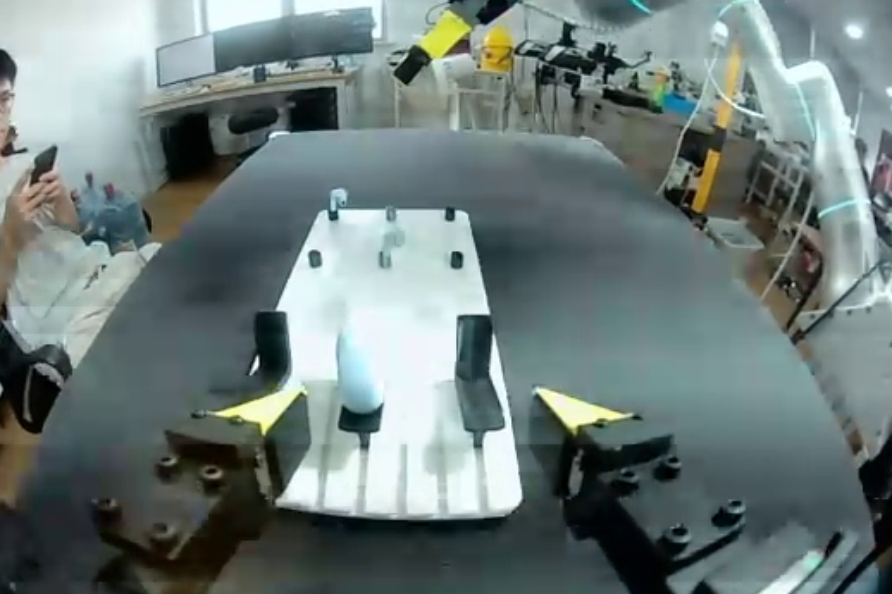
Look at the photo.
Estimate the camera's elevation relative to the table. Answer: 0.185 meters
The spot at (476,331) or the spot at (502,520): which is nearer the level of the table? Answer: the spot at (502,520)
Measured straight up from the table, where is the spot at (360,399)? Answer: 0.038 meters
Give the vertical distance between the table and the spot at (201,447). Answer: 0.117 meters
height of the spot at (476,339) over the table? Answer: 0.038 meters
